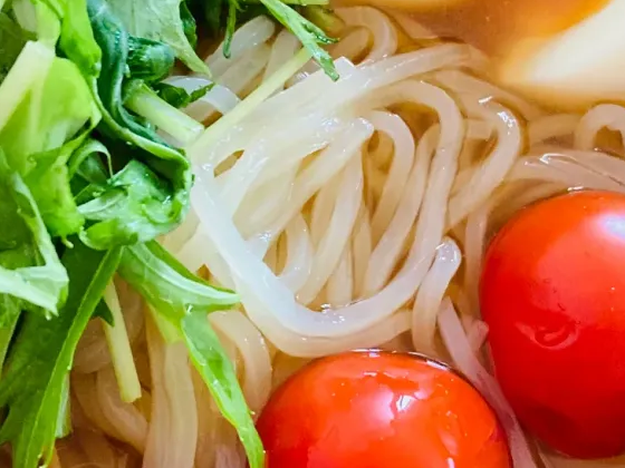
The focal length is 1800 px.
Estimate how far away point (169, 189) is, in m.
0.228
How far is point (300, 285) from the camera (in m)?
0.257
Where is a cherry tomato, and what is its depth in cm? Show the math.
Location: (602, 320)
Edge pixels: (598, 194), (604, 454)
Span in pixels = √((604 - 598)² + (454 - 194)²) = 260 px
True span ≈ 3.5 cm
Distance = focal length × true span / span in pixels = 1800 × 3.5 / 260 = 24.2 cm
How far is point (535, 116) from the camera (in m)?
0.274
